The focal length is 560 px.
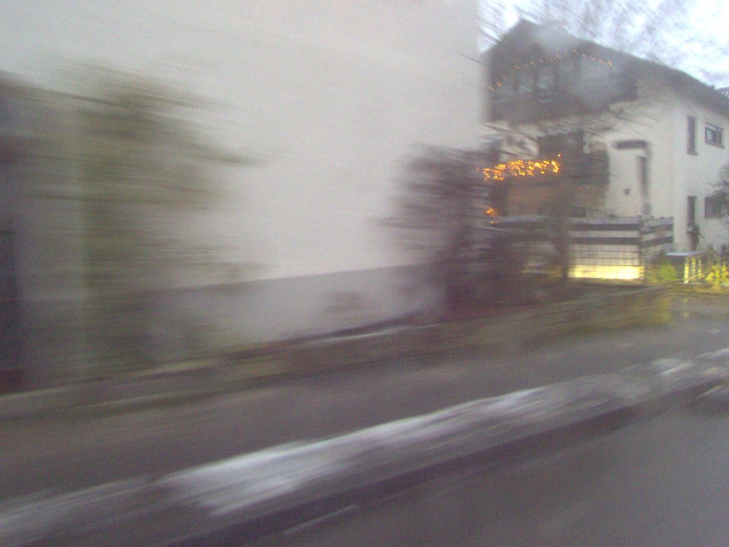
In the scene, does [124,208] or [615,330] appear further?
[615,330]

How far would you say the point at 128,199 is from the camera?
4.66 metres

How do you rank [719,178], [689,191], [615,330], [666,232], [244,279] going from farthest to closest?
[719,178]
[689,191]
[666,232]
[615,330]
[244,279]

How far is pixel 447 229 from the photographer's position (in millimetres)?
8497

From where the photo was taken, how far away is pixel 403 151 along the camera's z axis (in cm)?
772

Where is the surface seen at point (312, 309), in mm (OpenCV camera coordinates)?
(-625, 409, 6676)

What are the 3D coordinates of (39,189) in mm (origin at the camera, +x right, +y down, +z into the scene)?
(-2752, -683, 4651)

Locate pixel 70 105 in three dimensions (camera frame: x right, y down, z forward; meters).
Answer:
(-2.49, -1.37, 4.62)

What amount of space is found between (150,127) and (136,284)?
1386mm

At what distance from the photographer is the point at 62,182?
175 inches

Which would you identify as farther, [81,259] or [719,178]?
[719,178]

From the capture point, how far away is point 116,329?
4789 mm

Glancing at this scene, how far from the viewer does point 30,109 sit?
4.57 metres

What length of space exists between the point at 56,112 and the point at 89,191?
0.72 meters

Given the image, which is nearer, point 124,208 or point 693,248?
point 124,208

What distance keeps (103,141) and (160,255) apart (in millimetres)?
1185

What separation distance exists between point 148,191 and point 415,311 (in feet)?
13.3

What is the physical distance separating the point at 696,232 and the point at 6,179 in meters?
22.0

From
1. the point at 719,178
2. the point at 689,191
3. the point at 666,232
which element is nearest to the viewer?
the point at 666,232

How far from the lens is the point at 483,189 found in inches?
358

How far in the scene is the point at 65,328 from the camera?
4.64 m

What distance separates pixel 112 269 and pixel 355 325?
3195 millimetres

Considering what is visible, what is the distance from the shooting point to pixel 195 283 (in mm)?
5592
